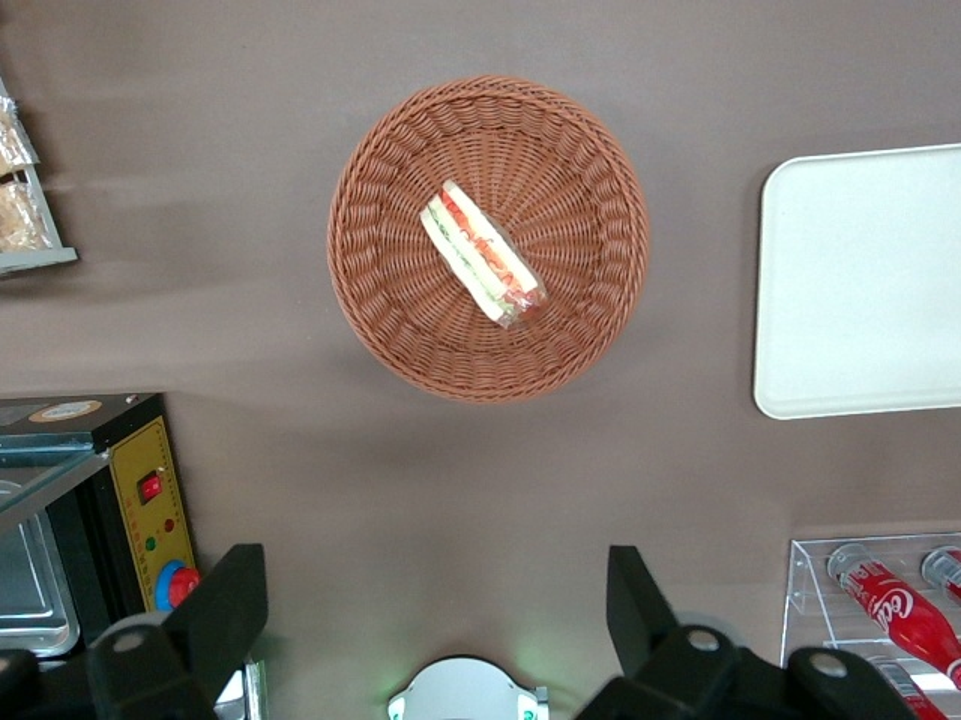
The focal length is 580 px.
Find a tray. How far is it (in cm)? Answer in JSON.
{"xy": [856, 285], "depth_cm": 58.7}
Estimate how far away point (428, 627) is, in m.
0.712
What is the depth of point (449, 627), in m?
0.711
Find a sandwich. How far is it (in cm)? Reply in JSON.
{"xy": [481, 254], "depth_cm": 49.4}
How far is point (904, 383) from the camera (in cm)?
61.4
